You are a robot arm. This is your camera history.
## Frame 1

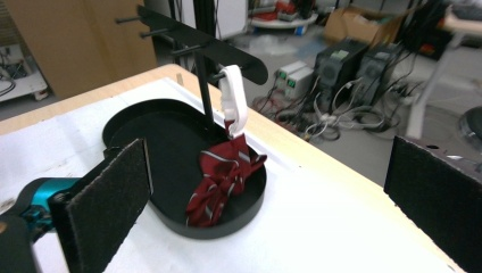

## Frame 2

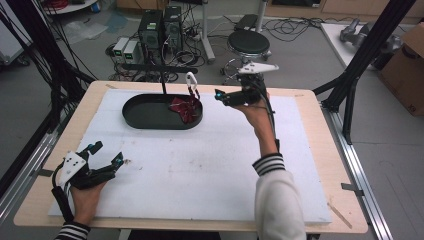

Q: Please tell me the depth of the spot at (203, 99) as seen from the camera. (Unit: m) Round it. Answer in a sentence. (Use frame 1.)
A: The distance from the camera to the spot at (203, 99) comes out to 0.4 meters.
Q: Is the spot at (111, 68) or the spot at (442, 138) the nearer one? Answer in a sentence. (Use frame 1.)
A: Weighing the spot at (111, 68) against the spot at (442, 138) for camera distance, the nearer is the spot at (442, 138).
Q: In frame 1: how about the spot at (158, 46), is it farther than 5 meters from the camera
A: No.
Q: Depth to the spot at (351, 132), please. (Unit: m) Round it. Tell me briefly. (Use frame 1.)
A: The depth of the spot at (351, 132) is 1.5 meters.
